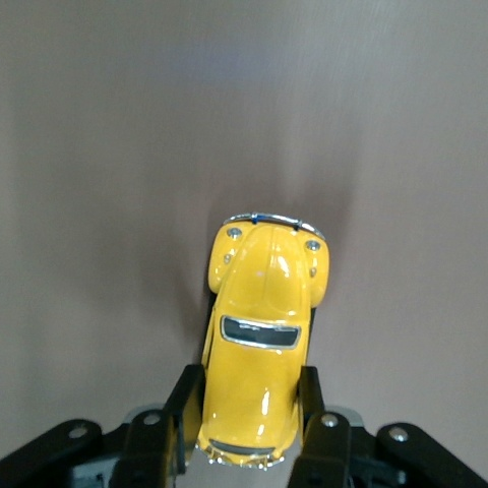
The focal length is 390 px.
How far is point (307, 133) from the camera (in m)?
0.15
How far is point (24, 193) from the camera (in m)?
0.15
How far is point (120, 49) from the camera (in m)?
0.15
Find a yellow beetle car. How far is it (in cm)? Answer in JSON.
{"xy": [261, 340], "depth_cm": 13.9}
